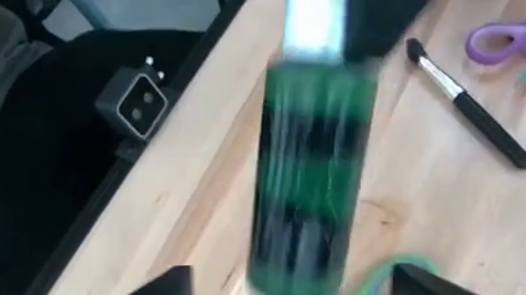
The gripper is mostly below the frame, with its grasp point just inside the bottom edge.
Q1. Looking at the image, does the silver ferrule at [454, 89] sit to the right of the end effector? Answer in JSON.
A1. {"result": true}

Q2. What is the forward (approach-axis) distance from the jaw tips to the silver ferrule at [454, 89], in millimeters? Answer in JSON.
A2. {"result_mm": 242}

